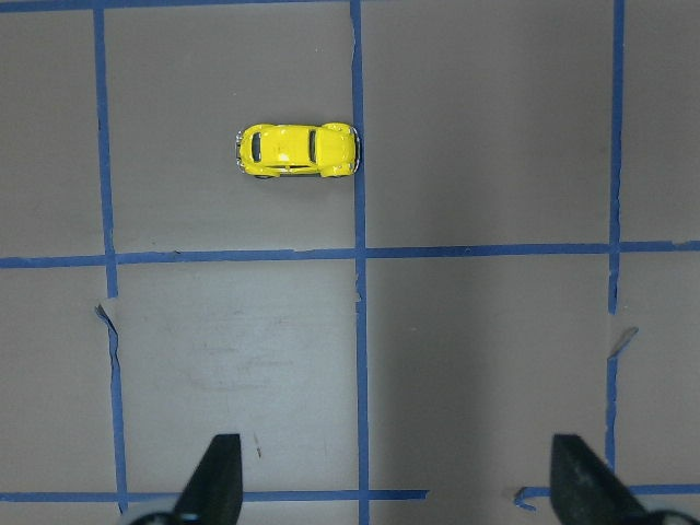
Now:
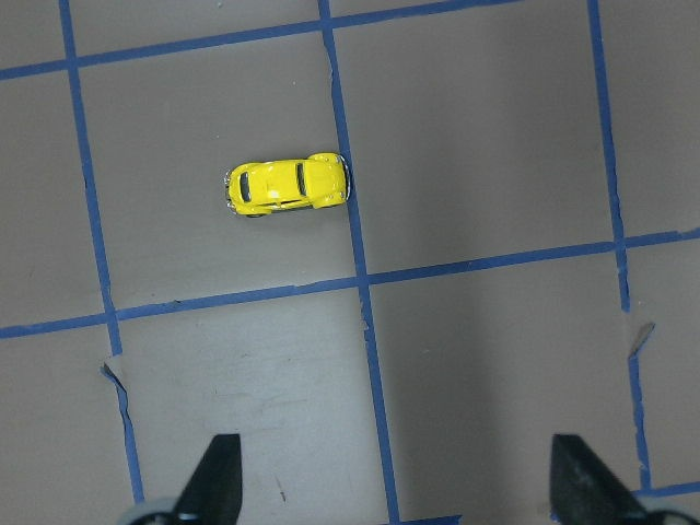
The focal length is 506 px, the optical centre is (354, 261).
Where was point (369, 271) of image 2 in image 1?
[368, 245]
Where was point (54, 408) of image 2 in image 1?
[44, 342]
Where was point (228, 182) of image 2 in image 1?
[240, 140]
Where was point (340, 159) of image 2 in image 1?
[353, 130]
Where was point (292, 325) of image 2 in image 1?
[287, 288]
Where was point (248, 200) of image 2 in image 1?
[258, 161]
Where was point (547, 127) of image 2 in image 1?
[559, 124]
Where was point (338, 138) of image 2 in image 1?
[353, 110]
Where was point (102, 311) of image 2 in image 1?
[102, 253]
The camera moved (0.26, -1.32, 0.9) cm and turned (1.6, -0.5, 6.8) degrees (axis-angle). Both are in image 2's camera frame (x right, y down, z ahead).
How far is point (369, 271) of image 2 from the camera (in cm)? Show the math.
In image 1: (368, 245)
Lens distortion: small
Without the rotation = (368, 245) rotated by (-1.6, 0.5, -6.8) degrees = (371, 257)
Disparity in y = 257 - 271 = -14 px
Pixels from centre = 257 - 261 = -4 px
Depth = (focal length * move down - pixels from centre * move ahead) / disparity = (506 * (-1.32) - (-4) * 0.9) / (-14) = (-667.92 - (-3.6)) / (-14) = -664.32 / (-14) = 47.5 cm
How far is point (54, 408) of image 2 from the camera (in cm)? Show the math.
In image 1: (44, 342)
Lens distortion: small
Without the rotation = (44, 342) rotated by (-1.6, 0.5, -6.8) degrees = (61, 392)
Disparity in y = 392 - 408 = -16 px
Pixels from centre = 392 - 261 = 131 px
Depth = (focal length * move down - pixels from centre * move ahead) / disparity = (506 * (-1.32) - 131 * 0.9) / (-16) = (-667.92 - 117.9) / (-16) = -785.82 / (-16) = 49.1 cm
